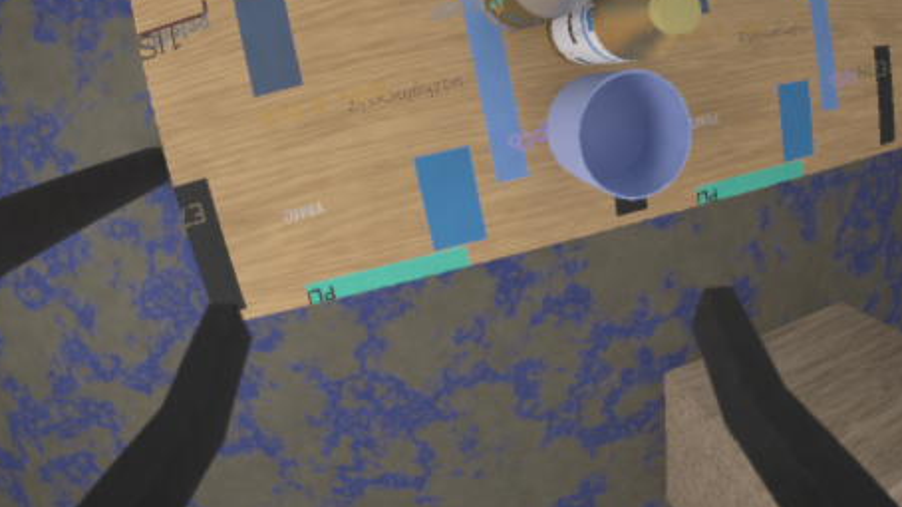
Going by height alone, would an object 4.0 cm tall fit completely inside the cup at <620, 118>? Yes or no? yes
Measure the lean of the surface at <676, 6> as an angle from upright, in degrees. around 90°
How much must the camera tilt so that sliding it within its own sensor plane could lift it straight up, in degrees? around 71°
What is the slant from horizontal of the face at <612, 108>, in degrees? around 0°
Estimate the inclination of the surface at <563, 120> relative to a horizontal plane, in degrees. around 88°
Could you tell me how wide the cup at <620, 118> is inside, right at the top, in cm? around 9.6 cm
